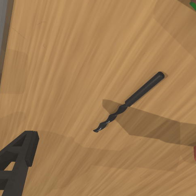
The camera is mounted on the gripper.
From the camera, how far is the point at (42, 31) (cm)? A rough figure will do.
13
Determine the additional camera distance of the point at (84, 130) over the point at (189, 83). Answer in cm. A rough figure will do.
5
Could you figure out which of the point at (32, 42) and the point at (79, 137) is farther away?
point at (79, 137)
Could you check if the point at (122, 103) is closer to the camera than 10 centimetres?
no
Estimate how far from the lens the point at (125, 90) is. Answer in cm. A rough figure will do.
14
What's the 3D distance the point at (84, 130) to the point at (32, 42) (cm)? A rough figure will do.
8
